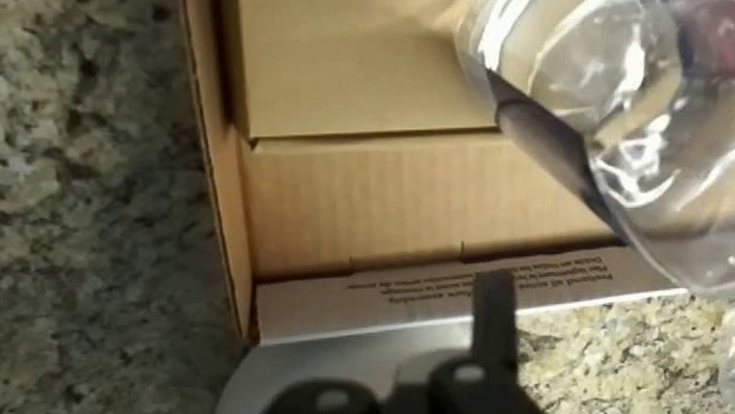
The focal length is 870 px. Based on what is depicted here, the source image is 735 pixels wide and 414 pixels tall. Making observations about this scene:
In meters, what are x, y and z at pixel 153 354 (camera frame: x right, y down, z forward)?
(-0.080, 0.057, 0.348)

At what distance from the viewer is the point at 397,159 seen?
32.7 centimetres

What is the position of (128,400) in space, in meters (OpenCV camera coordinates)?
(-0.091, 0.075, 0.354)

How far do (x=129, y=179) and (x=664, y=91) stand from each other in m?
0.207

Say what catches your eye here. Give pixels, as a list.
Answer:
- clear bottle (676,101)

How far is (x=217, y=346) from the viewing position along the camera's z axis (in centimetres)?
35.1

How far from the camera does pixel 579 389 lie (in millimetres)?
388

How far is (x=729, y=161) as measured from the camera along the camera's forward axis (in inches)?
6.14

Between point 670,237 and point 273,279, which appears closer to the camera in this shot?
point 670,237

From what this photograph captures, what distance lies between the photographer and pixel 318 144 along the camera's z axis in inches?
11.54

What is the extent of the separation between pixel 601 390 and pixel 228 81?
0.718 ft

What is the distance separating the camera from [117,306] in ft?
1.112

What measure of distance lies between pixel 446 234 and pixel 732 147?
7.56 inches

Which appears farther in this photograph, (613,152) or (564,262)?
(564,262)

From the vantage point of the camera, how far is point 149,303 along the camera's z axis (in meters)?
0.340

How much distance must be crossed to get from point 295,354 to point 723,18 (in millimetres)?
209

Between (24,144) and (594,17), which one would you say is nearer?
(594,17)

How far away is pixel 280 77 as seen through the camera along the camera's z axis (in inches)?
11.16
